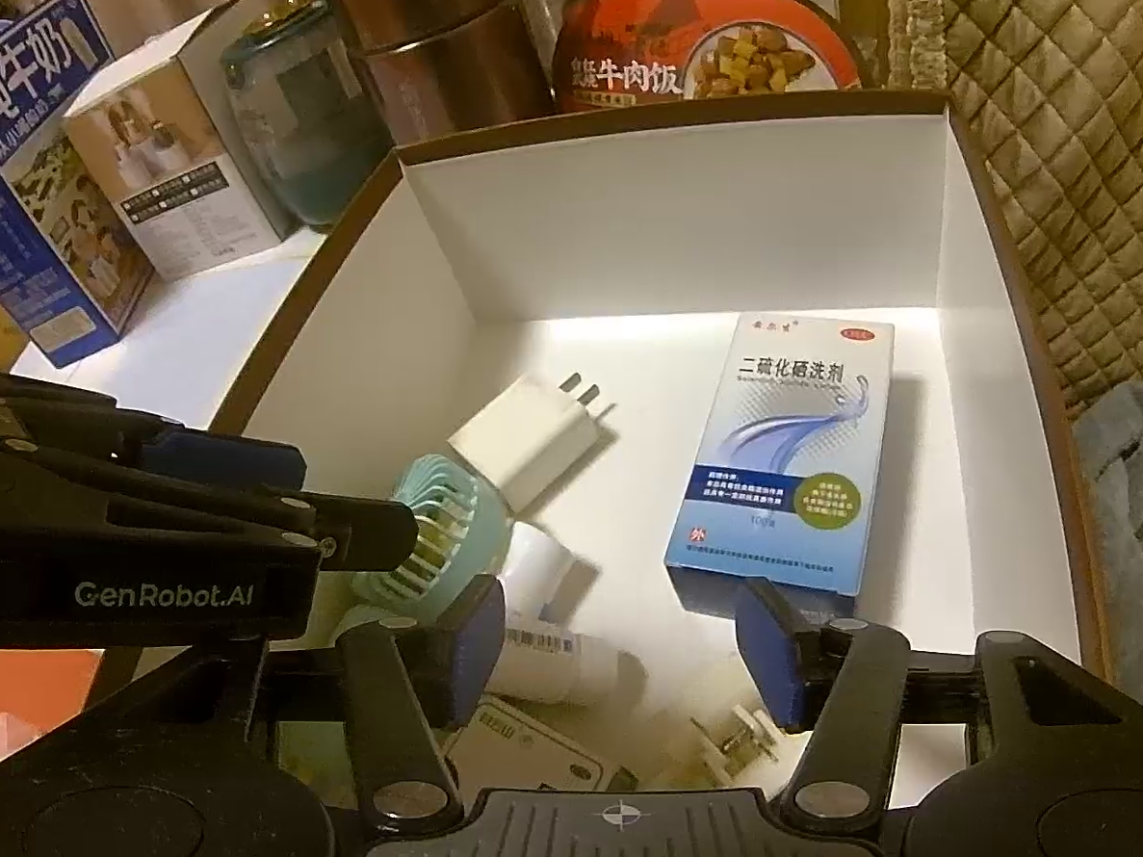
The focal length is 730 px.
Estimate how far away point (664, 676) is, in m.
0.248
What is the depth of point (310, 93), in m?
0.425
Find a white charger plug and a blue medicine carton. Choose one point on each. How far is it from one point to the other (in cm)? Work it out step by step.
White charger plug: pixel (533, 428), depth ≈ 30.2 cm
Blue medicine carton: pixel (779, 490), depth ≈ 23.8 cm
Offset across the image ≈ 9.1 cm
Depth offset = 30.2 - 23.8 = 6.4 cm
Straight-line distance = √(offset across the image² + depth offset²) = √(9.1² + 6.4²) = 11.1 cm
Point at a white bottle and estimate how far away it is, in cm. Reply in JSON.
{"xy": [550, 663], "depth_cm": 22.5}
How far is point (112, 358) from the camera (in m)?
0.488
